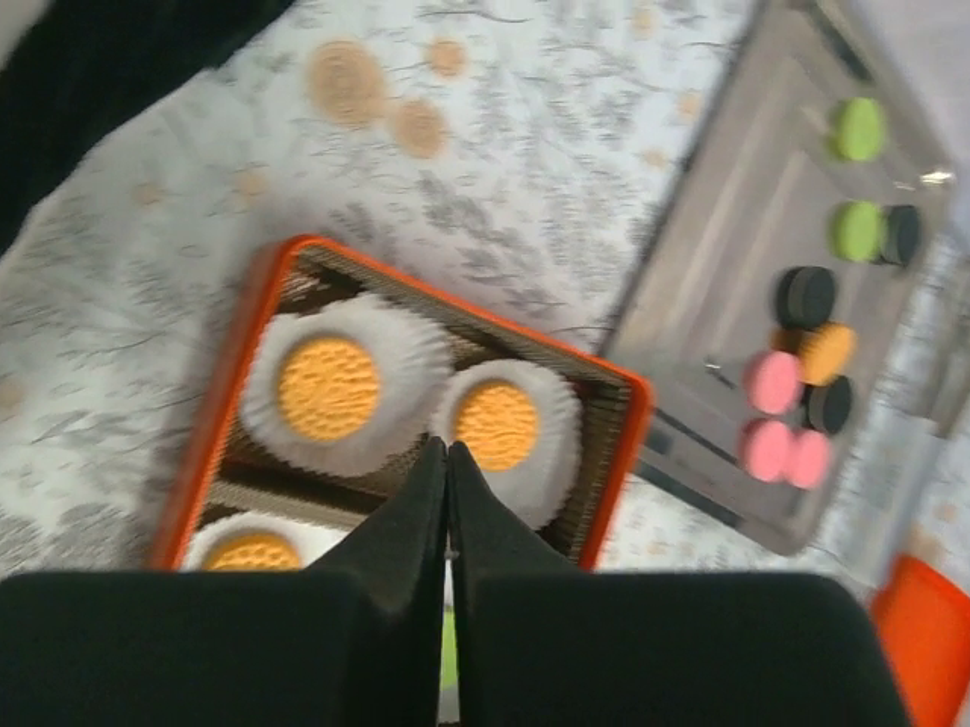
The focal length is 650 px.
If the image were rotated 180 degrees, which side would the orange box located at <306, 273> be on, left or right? right
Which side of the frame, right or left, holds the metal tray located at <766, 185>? right
